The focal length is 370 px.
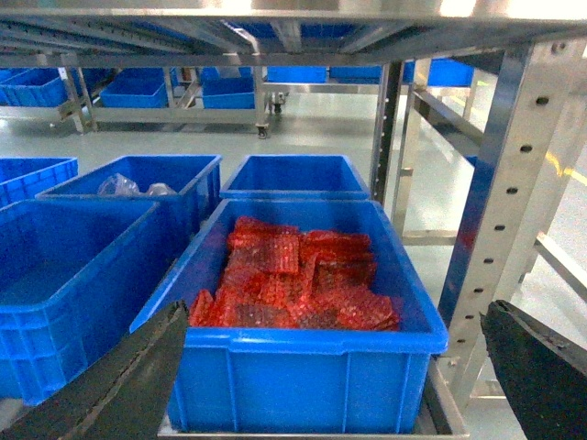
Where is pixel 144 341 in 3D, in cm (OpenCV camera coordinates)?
(-3.4, 2.5, 7.9)

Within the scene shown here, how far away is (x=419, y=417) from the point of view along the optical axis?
0.501 meters

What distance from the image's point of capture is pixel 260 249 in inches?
29.21

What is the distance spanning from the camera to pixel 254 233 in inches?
30.99

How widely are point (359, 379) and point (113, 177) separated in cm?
97.0

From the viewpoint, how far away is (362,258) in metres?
0.747

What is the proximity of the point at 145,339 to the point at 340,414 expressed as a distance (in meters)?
0.421

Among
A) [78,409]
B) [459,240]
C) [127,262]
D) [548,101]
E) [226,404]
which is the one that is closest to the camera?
[78,409]

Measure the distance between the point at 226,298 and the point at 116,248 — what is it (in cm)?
21.4

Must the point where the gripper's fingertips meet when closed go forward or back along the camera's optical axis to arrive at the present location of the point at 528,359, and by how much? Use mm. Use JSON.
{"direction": "back", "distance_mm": 18}

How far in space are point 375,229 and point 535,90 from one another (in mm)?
423

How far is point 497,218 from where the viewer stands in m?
0.442

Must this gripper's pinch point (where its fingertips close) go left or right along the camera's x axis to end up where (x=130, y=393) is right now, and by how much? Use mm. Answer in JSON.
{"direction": "left", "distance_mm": 42}

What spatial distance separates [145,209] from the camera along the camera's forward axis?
2.718 feet

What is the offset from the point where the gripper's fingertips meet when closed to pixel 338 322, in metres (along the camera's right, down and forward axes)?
(0.048, 0.116, 0.439)

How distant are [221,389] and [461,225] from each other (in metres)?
0.368

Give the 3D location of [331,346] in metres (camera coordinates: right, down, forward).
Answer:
(0.033, 0.123, 0.381)

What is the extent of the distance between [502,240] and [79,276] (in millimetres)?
563

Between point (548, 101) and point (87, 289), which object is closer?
point (548, 101)

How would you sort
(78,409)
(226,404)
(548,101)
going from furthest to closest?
(226,404) > (548,101) > (78,409)

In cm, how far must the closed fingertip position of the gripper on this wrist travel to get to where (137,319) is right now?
37.4

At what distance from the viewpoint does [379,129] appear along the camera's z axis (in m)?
1.040

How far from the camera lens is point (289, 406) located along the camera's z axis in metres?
0.436

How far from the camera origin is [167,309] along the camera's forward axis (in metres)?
0.091

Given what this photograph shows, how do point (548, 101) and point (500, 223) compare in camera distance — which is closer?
point (548, 101)

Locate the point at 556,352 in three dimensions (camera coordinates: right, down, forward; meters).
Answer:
(0.055, 0.027, 0.078)

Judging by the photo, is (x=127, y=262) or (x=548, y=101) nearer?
(x=548, y=101)
